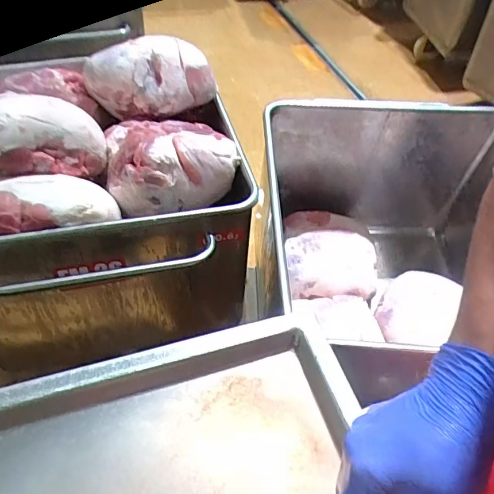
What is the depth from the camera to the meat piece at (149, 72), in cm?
107.3
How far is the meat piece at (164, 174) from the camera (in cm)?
99.4
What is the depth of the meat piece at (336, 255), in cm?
134.3
